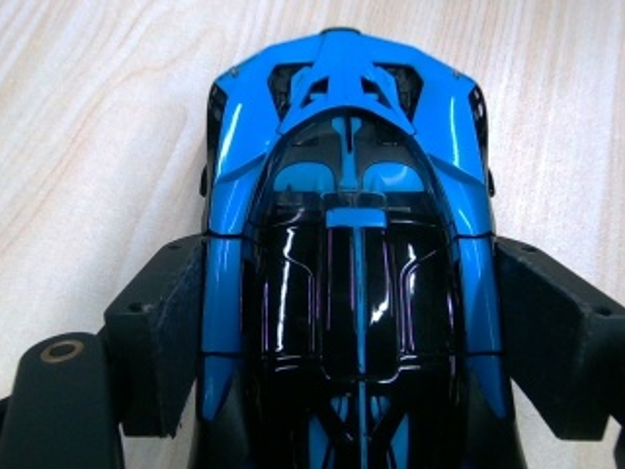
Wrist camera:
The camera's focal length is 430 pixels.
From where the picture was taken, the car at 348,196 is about 82 mm away.
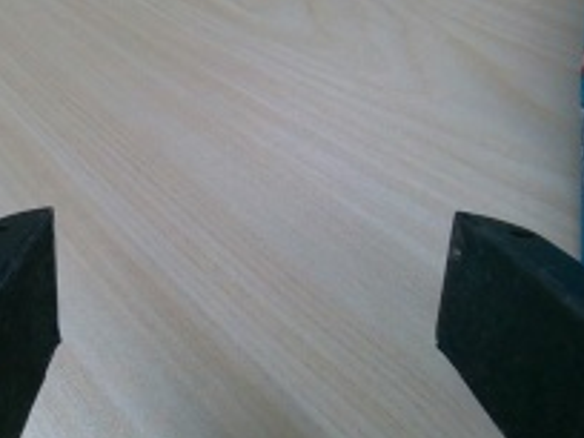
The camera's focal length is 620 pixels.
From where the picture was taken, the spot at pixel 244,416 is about 144 mm away.
